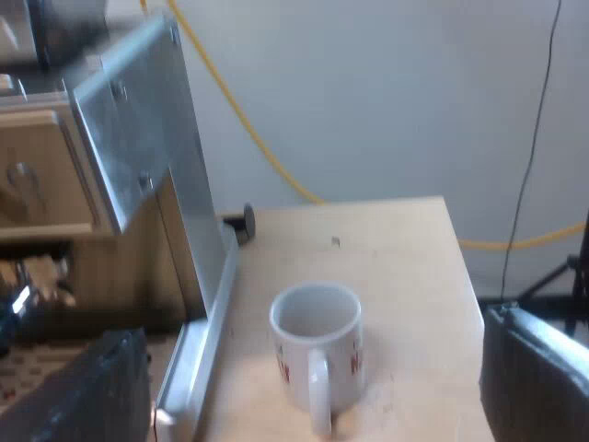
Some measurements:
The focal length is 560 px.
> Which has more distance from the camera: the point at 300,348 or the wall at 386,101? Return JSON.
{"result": "wall at 386,101"}
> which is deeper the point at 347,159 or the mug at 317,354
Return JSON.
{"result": "point at 347,159"}
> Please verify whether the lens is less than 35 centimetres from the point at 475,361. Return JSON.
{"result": false}
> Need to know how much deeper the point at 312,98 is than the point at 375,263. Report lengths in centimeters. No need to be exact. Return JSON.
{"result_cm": 55}
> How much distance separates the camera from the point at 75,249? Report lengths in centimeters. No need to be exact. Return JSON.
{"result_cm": 52}
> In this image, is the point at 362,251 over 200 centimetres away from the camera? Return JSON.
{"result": false}
